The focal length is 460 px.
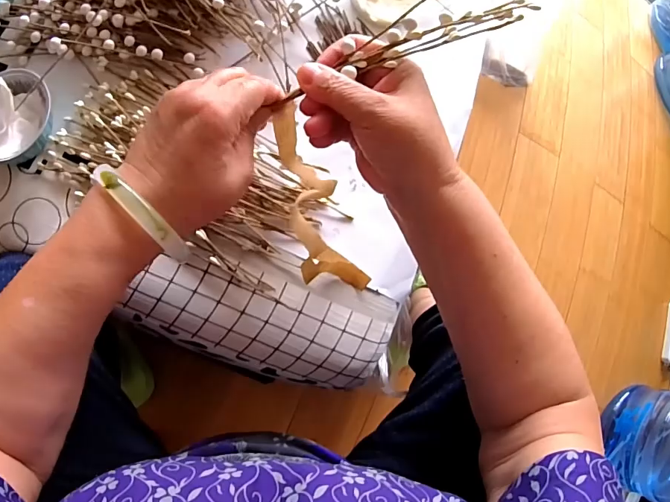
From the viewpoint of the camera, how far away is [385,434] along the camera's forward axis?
42.3cm

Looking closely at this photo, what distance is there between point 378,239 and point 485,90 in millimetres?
691

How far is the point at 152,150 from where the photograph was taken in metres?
0.239

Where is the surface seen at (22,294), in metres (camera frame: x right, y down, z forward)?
(-0.177, 0.028, 0.216)

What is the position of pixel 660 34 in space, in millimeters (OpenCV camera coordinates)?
(1156, -711, 1154)

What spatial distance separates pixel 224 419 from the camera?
2.344 ft

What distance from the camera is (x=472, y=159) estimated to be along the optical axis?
0.910 m

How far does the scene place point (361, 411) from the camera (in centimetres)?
77.8

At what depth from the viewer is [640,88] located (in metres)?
1.129

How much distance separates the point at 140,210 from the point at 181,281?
128 mm

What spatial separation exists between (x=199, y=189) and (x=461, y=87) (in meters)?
0.327

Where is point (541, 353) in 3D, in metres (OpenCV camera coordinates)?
(0.140, 0.070, 0.280)

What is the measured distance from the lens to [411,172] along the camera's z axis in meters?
0.268

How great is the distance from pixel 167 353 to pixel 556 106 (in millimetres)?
1015

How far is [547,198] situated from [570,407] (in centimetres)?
77.1

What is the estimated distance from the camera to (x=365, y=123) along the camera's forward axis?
0.840 ft

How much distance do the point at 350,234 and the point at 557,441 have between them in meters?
0.239

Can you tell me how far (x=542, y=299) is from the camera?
28.6 cm
